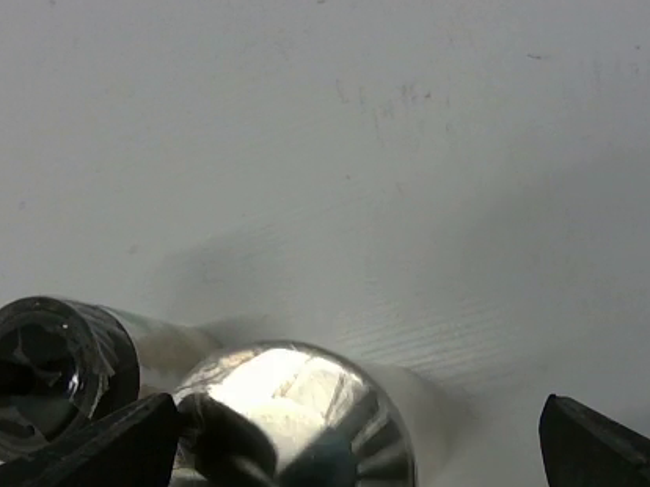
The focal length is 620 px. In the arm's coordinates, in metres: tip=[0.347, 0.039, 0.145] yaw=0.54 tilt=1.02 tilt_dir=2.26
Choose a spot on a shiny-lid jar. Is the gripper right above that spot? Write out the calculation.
Shiny-lid jar: pixel (291, 481)
Going straight down, the gripper lands at: (355, 407)
Gap right in the picture ≈ -0.013 m
Gap up in the picture ≈ -0.016 m
Picture right, in the arm's axes = (cos(yaw), sin(yaw)) = (cos(0.54), sin(0.54)) = (0.858, 0.514)
Picture up, in the arm's axes = (-sin(yaw), cos(yaw)) = (-0.514, 0.858)
Move = gap right * picture right + gap up * picture up = -0.013 * (0.858, 0.514) + (-0.016) * (-0.514, 0.858) = (-0.003, -0.020) m
Goal = tip + move = (0.347, 0.039) + (-0.003, -0.020) = (0.344, 0.019) m
Distance to move = sqrt((-0.003)^2 + (-0.020)^2) = 0.02022 m
Lined up (within 0.02 m)? 0.02022 >= 0.02, so no
